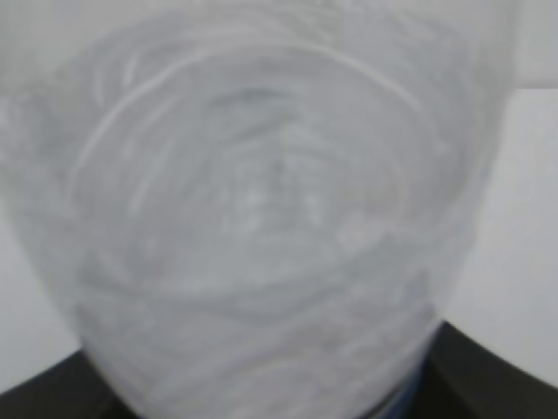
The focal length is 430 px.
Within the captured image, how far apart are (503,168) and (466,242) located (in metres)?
0.086

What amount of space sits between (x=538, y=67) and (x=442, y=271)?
26.3 centimetres

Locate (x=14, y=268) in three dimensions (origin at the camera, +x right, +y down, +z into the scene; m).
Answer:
(-0.169, 0.047, 0.274)

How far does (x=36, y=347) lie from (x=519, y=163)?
0.338 metres

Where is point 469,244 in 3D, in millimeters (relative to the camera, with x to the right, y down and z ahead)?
(116, 31, 265)

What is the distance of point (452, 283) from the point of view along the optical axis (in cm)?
24.4

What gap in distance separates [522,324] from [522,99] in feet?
0.807

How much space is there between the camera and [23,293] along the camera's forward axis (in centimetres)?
25.8

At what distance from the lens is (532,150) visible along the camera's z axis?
33.3cm

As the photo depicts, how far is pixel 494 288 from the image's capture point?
0.240 metres

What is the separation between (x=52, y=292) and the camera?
10.11 inches

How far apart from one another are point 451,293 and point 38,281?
0.244 meters

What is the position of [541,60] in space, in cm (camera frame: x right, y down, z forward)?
(23.9, -12.2, 39.5)

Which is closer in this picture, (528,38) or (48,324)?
(48,324)

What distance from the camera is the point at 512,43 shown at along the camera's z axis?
1.261 ft

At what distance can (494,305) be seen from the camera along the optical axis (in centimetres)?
23.1

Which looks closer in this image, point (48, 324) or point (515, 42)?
point (48, 324)

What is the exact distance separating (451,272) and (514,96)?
0.229 m

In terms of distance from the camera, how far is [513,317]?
0.225 meters

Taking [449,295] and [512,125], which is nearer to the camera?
[449,295]

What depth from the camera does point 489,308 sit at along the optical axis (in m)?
0.230
